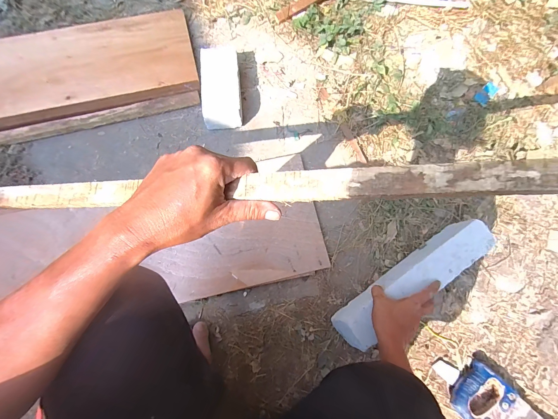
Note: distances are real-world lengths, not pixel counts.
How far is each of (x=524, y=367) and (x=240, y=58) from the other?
3.542 feet

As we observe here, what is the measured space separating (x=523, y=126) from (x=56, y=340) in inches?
43.73

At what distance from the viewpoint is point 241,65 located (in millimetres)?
787

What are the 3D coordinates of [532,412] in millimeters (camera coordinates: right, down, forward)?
(563, 449, 597)

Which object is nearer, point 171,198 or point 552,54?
point 171,198

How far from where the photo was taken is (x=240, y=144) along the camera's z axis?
2.406 ft

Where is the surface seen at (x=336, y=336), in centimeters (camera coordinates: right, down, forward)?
(13.1, 29.0, 61.6)

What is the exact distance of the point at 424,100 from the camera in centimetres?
77.5

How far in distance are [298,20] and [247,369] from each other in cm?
95.6

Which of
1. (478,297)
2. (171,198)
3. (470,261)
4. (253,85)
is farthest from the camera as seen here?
(253,85)

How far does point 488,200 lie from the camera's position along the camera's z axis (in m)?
0.71

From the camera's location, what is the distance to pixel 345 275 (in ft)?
2.13

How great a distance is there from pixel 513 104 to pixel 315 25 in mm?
639

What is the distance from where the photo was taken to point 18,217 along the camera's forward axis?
67.4 centimetres

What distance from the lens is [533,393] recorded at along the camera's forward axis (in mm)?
623

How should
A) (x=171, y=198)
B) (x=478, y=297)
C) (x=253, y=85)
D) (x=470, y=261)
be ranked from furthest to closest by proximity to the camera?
1. (x=253, y=85)
2. (x=478, y=297)
3. (x=470, y=261)
4. (x=171, y=198)

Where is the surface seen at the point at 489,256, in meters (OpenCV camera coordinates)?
(0.533, 0.119, 0.683)

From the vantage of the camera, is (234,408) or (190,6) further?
(190,6)

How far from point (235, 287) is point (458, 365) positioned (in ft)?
1.79

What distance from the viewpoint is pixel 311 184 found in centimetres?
26.0

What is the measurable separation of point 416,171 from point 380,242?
45.3cm

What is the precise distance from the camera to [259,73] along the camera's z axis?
78.4 cm

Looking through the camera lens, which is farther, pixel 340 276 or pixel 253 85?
pixel 253 85
